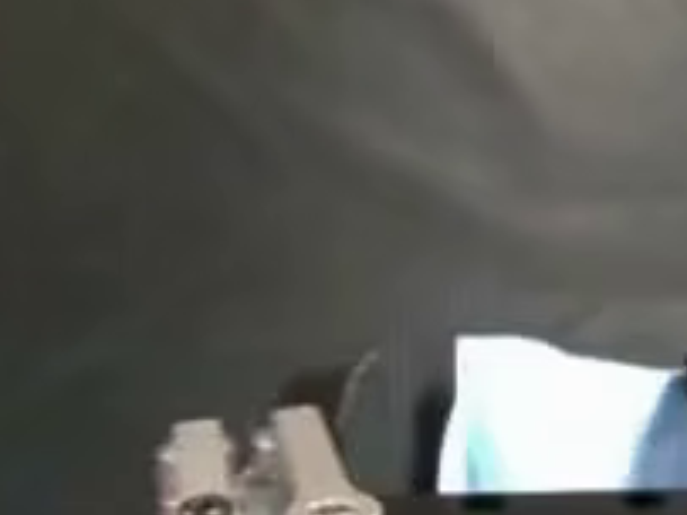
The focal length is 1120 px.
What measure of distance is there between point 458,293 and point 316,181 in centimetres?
4.8

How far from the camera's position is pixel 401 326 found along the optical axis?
0.809 feet

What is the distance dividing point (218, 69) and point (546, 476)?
5.48 inches

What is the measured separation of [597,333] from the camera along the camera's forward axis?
0.25 meters

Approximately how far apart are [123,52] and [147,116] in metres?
0.03

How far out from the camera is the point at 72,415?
231 mm

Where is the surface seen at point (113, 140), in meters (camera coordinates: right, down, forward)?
(-0.056, -0.030, 0.285)

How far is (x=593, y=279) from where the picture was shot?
0.844 ft

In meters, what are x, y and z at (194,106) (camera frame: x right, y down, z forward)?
(-0.038, -0.040, 0.295)

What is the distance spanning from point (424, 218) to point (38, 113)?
10.2cm

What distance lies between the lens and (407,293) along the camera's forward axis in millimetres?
253

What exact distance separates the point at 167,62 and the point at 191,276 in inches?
3.06

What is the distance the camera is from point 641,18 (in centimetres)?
32.8

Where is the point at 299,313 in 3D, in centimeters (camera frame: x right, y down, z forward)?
(-0.9, 1.2, 24.9)

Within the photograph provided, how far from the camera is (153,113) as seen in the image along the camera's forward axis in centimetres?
29.2

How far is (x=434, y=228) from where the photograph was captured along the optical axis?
26.6cm

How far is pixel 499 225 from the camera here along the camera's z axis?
0.27 metres
